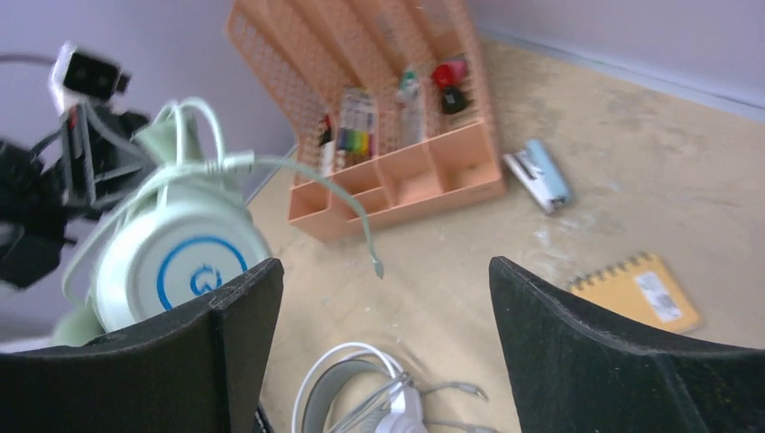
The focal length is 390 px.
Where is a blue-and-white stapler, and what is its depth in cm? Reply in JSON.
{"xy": [529, 162], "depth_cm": 52.1}
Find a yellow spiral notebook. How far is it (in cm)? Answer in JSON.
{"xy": [633, 288], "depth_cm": 41.4}
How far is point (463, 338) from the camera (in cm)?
49.2
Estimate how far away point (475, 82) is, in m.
0.549
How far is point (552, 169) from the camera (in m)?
0.499
